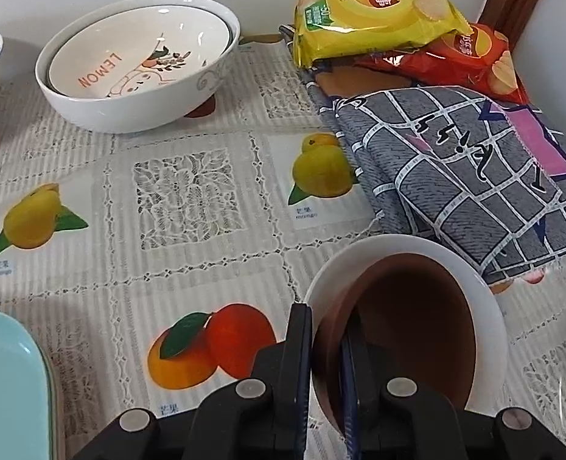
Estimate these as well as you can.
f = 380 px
1. What's the distance to point column 397, row 303 from the camera position (inches)?
About 5.1 inches.
2. What's the distance to point column 128, row 420 from the camera position (inches)?
About 2.6 inches.
3. What's the distance to point column 347, row 226 from the camera position (inches)?
About 11.1 inches.
